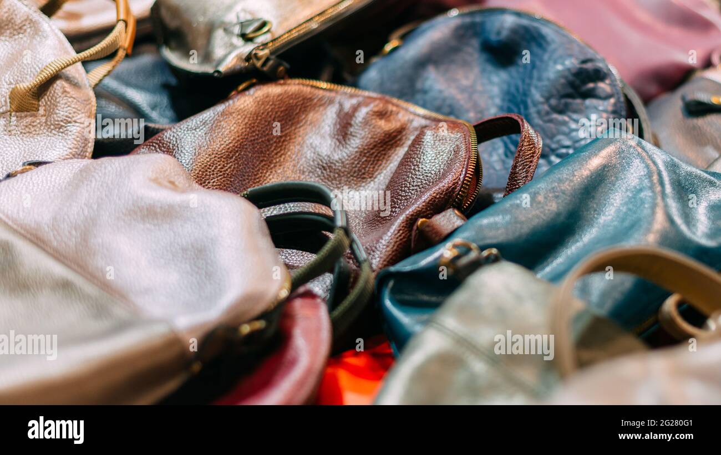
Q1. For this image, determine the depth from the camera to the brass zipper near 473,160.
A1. 21.3 in.

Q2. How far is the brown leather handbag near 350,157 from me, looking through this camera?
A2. 23.4 in.

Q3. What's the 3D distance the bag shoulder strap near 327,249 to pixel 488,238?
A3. 4.0 in.

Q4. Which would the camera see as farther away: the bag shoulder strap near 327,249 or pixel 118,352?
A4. The bag shoulder strap near 327,249.

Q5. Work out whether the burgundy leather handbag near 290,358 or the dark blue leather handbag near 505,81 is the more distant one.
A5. The dark blue leather handbag.

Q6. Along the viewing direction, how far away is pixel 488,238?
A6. 19.2 in.

